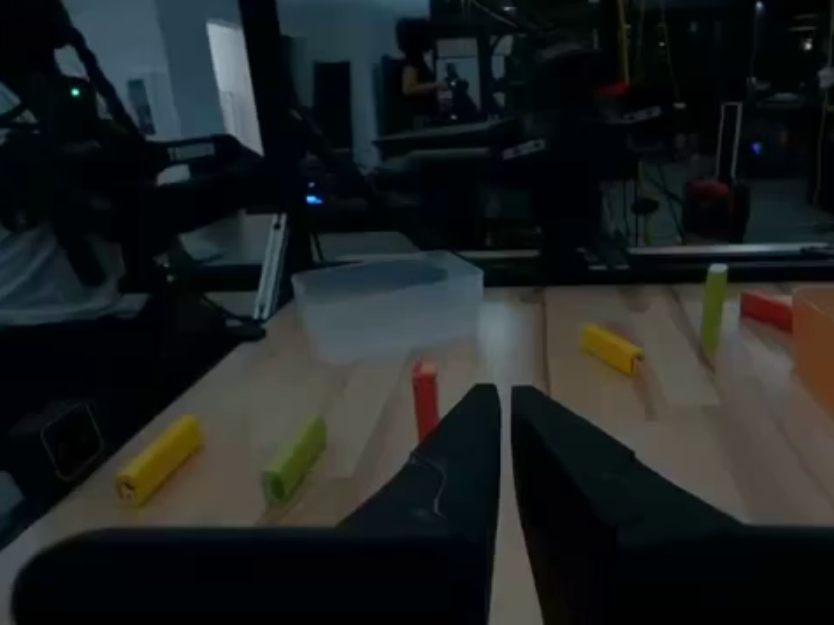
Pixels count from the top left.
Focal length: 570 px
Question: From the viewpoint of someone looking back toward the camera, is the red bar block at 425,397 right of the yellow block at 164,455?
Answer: No

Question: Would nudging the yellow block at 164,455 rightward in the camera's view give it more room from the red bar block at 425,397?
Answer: No

